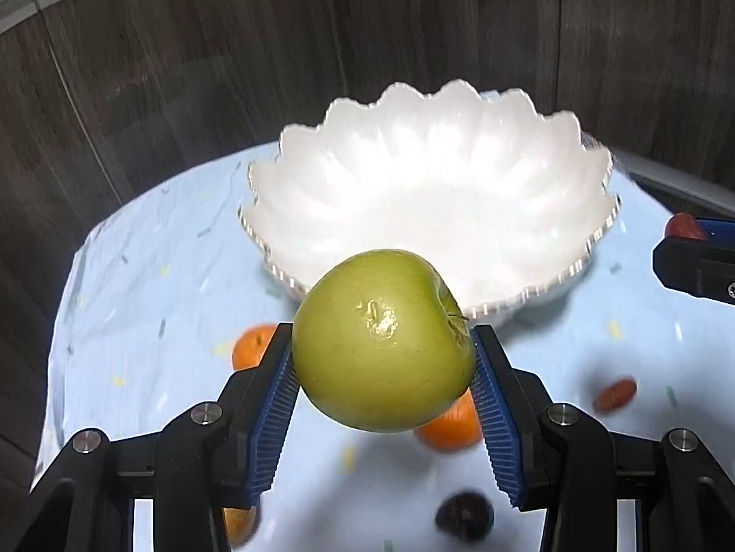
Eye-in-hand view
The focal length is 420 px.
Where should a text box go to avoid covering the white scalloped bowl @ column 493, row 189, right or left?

left

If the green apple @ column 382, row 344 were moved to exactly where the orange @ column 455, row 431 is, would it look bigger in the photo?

no

